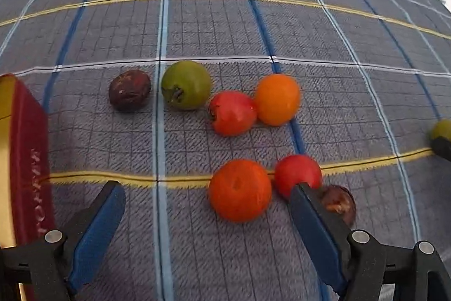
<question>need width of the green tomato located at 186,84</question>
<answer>0.037 m</answer>
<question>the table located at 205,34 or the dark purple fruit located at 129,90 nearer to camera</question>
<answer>the dark purple fruit</answer>
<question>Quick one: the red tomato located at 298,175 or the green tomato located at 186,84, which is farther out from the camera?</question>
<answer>the green tomato</answer>
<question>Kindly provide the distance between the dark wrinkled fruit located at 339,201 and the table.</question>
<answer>0.190 m</answer>
